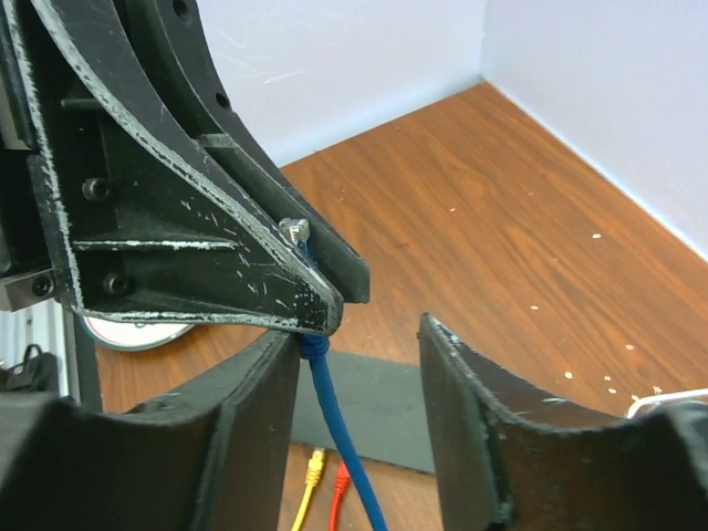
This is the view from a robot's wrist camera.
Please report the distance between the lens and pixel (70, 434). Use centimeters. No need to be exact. Maybe 4 cm.
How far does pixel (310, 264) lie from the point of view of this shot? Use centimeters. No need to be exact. Around 12 cm.
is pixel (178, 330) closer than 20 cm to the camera Nope.
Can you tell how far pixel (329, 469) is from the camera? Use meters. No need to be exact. Roughly 0.43 m.
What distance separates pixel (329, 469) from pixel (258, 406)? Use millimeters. 378 mm or so.
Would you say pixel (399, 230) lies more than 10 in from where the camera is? Yep.
